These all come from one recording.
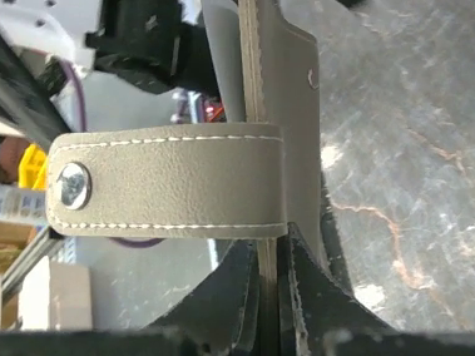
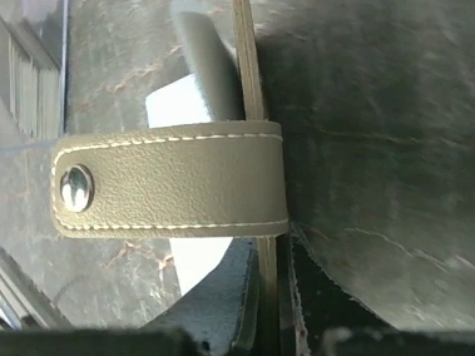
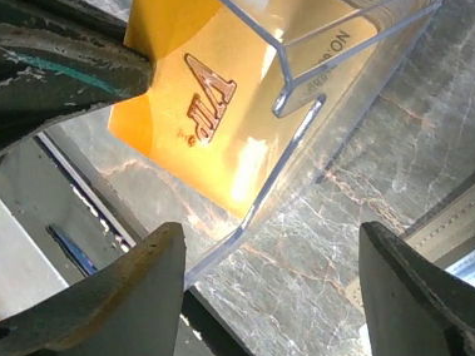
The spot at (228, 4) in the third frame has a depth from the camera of 11.6 centimeters.
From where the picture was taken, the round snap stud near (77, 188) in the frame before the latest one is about 11.0 centimeters away.
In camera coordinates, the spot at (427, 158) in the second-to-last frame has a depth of 13.8 centimeters.
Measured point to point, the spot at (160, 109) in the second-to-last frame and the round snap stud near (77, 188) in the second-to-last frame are 15.2 centimeters apart.
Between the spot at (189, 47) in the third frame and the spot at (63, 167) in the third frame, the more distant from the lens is the spot at (63, 167) in the third frame.
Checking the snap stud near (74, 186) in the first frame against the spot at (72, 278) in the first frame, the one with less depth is the snap stud near (74, 186) in the first frame.
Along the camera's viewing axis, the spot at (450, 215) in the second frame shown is 13.5 centimeters out.
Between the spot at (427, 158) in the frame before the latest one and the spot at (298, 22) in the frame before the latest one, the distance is 6.2 centimeters.
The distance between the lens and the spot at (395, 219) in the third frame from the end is 36.5 centimeters.
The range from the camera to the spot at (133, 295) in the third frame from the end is 65.3 centimeters.
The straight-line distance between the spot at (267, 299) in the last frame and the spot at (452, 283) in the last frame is 15.7 centimeters.
